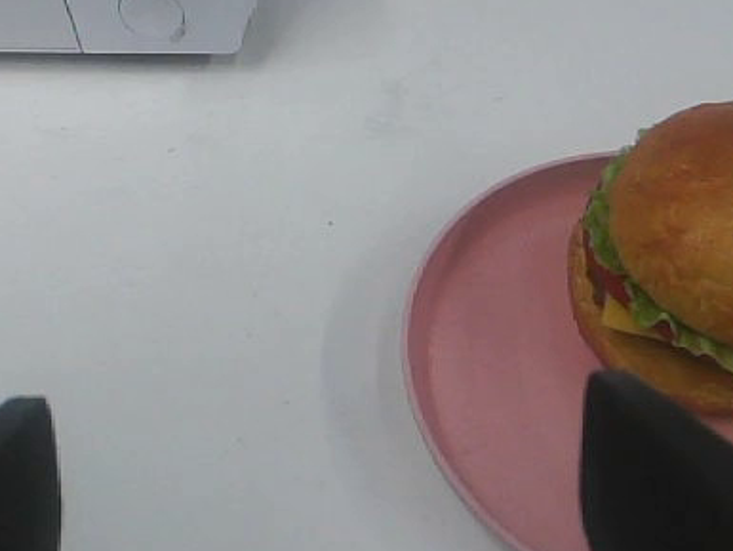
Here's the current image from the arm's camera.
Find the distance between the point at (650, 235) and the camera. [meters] about 0.355 meters
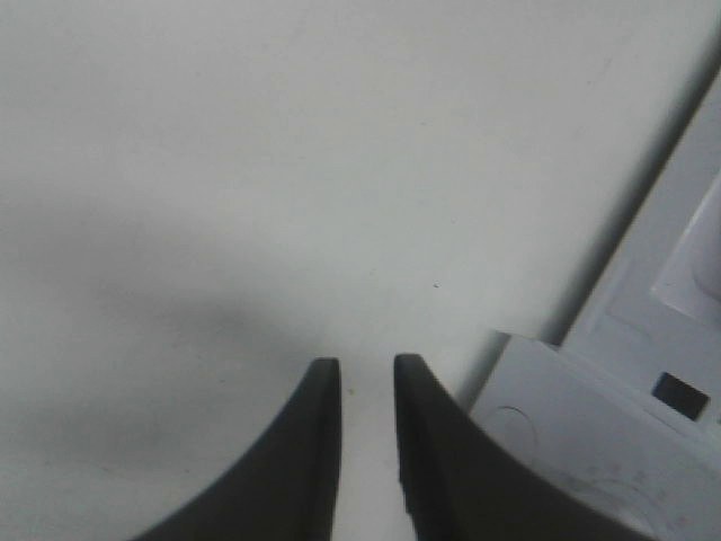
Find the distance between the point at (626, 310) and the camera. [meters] about 0.235 meters
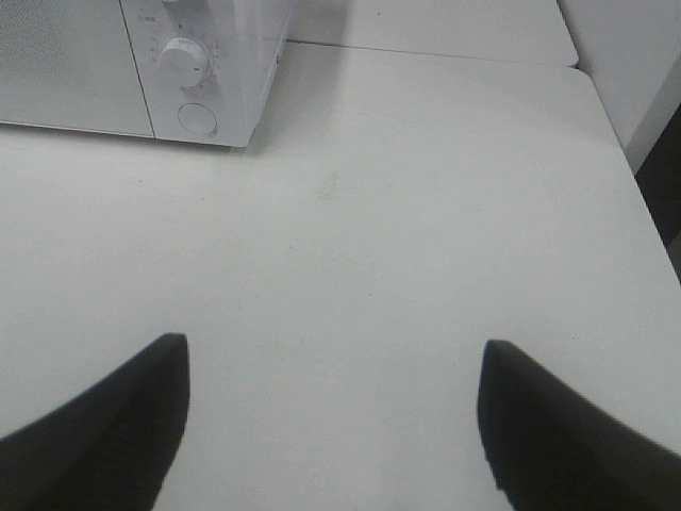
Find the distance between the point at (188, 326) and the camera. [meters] about 0.403 meters
